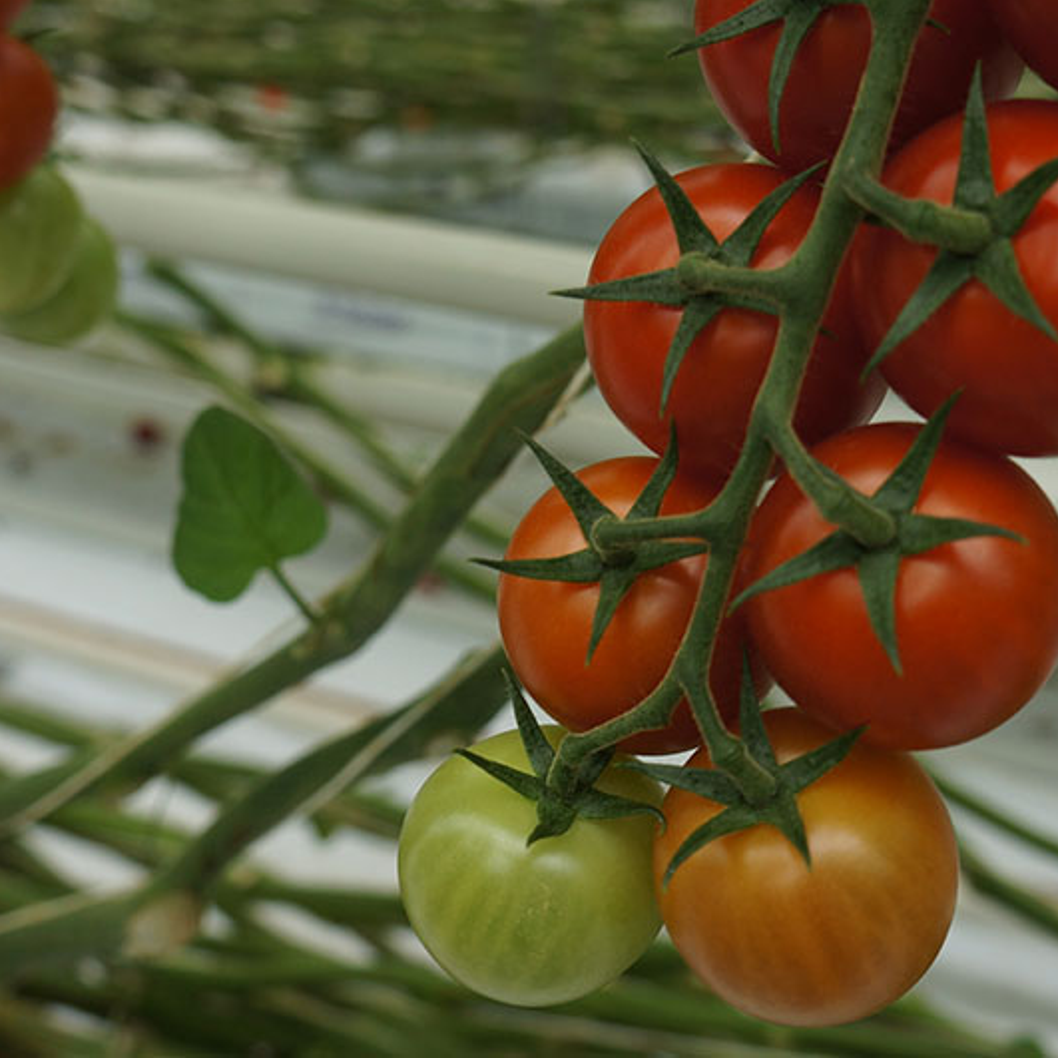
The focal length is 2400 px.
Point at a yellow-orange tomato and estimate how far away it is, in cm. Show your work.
Pixel: (819, 899)
Edge pixels: (684, 957), (949, 815)
Size in the image = √((949 - 684)² + (957 - 815)²) = 301 px
Actual size ≈ 4.6 cm
Depth = focal length × actual size / size in the image = 2400 × 4.6 / 301 = 36.7 cm
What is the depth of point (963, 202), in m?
0.348
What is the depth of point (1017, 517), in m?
0.366
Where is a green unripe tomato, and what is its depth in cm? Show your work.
Pixel: (525, 885)
Edge pixels: (407, 819), (646, 945)
Size in the image = √((646 - 407)² + (945 - 819)²) = 270 px
Actual size ≈ 4.4 cm
Depth = focal length × actual size / size in the image = 2400 × 4.4 / 270 = 39.1 cm
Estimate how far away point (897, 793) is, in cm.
37.7
